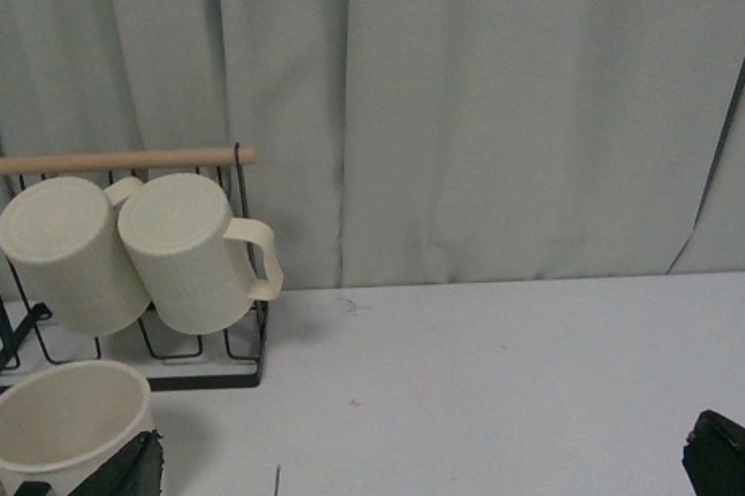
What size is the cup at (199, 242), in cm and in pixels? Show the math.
Actual span: about 11.4 cm
Endpoints: (167, 177), (238, 318)
Span in pixels = sqrt((238 - 167)^2 + (318 - 177)^2) = 158 px
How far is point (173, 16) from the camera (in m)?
0.470
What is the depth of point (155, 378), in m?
0.513
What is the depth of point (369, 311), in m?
0.606
